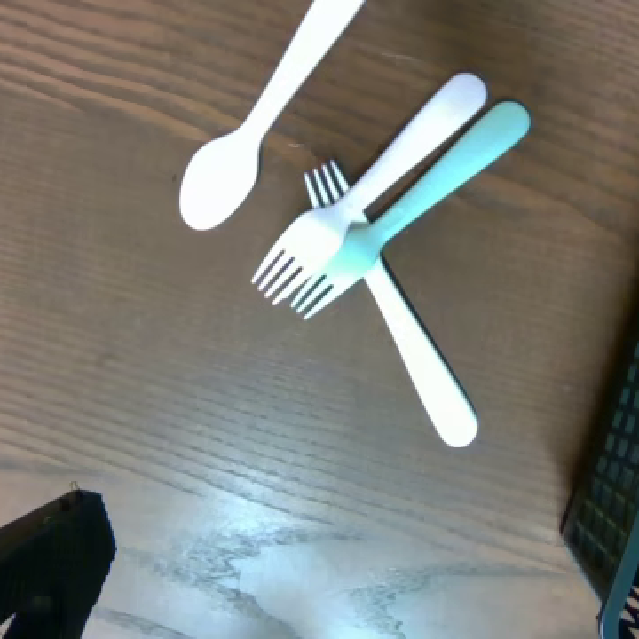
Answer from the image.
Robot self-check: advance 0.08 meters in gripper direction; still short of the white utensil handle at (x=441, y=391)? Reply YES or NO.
YES

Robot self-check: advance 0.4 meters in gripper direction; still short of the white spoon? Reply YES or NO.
NO

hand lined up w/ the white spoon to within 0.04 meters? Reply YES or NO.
NO

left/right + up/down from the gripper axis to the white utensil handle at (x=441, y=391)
Go 0.037 meters to the right and 0.096 meters down.

